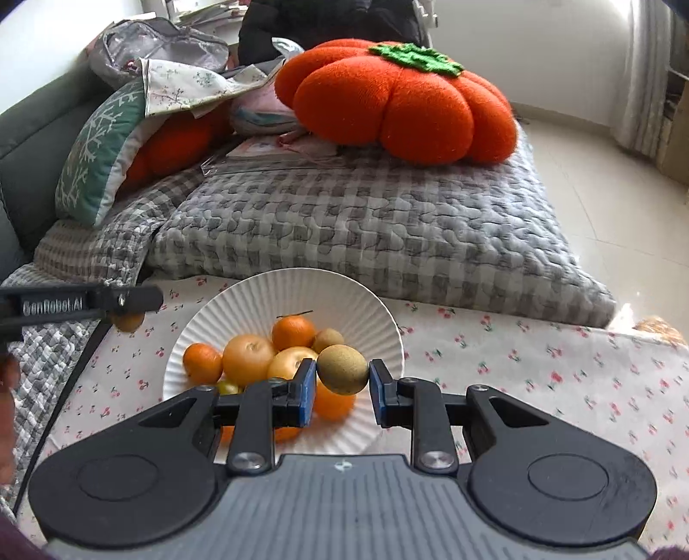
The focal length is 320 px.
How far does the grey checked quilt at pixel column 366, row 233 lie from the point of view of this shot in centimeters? 32 cm
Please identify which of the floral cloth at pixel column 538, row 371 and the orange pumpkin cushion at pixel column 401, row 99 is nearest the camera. The floral cloth
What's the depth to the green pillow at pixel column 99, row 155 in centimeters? 38 cm
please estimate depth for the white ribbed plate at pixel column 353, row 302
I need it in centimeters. 29 cm
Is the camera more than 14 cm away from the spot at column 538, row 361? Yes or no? Yes
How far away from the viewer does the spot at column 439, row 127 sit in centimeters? 31 cm
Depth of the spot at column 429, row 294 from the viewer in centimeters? 31 cm
